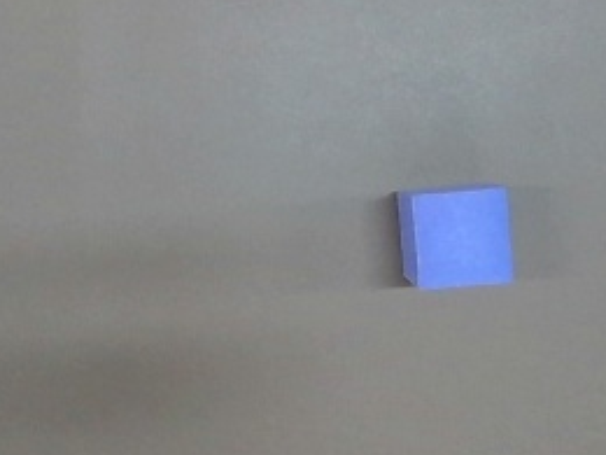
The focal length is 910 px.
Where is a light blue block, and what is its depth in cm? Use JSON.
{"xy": [455, 227], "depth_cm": 56.4}
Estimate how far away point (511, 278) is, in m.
0.565
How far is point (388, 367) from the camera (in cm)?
62.5
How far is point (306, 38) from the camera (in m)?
0.614
